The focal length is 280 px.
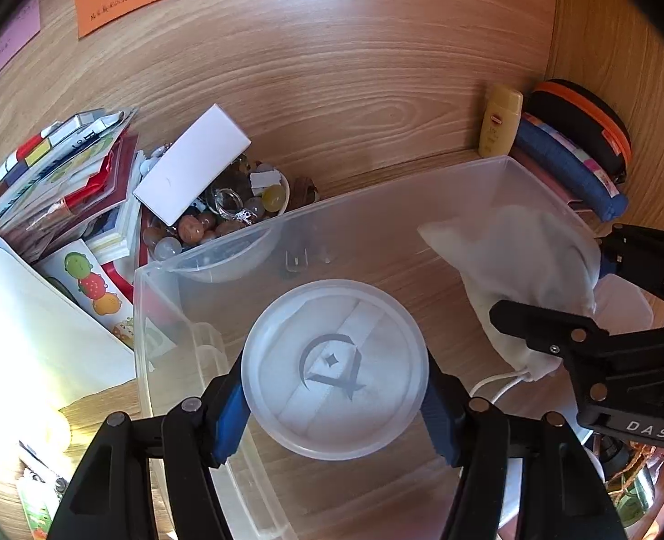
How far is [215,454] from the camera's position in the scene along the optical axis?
0.06m

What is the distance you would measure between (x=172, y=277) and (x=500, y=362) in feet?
0.66

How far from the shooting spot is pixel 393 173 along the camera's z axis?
0.28 m

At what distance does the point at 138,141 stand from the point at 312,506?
0.27 m

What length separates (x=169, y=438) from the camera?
2.21 inches

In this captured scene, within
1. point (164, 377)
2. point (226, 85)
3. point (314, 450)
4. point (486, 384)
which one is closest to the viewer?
point (314, 450)

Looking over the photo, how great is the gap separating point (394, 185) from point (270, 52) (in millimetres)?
143

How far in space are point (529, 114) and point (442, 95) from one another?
134 millimetres

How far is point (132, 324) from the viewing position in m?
0.14

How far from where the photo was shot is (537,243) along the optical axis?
0.352 ft

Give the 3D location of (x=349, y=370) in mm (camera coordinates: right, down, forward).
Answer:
(6, 32, 86)

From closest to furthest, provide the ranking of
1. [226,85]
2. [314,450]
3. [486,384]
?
[314,450] → [486,384] → [226,85]

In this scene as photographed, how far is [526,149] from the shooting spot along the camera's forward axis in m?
0.25

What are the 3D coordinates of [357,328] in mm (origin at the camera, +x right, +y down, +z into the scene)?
(9, 20, 93)

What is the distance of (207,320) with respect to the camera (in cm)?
17.0

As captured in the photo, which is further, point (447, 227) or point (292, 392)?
point (447, 227)

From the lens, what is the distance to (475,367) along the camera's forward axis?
5.85 inches

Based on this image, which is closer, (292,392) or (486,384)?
(292,392)

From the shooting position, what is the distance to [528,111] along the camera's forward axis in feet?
0.85

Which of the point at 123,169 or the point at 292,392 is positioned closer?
the point at 292,392

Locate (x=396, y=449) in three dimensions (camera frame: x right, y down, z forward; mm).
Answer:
(35, 99, 128)

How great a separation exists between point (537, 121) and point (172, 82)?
1.248ft

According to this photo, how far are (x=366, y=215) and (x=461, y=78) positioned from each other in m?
0.23
